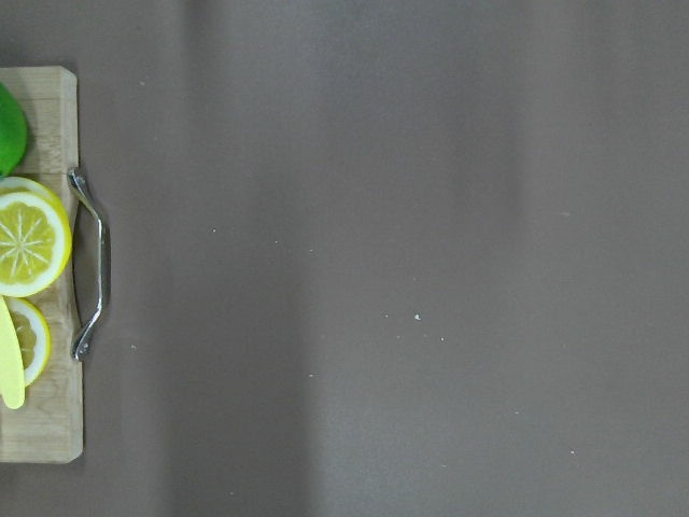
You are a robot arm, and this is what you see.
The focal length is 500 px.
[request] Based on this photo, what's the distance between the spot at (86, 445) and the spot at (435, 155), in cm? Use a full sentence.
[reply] The spot at (86, 445) and the spot at (435, 155) are 28.5 cm apart.
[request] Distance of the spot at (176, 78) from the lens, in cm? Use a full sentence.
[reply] The camera is separated from the spot at (176, 78) by 31.1 cm.
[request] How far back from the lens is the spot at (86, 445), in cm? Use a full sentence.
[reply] Measured from the camera, the spot at (86, 445) is 31.5 cm away.
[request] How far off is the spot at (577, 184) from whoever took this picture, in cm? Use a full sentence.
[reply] The estimated depth of the spot at (577, 184) from the camera is 30.0 cm.
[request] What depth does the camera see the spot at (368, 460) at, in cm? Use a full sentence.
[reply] The z-distance from the camera to the spot at (368, 460) is 30.8 cm.
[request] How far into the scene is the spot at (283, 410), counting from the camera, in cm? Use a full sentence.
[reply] The distance between the camera and the spot at (283, 410) comes out to 31.0 cm.
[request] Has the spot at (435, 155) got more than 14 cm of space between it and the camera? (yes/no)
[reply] Yes.
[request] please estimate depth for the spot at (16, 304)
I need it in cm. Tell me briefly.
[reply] The camera depth at the spot at (16, 304) is 29.3 cm.
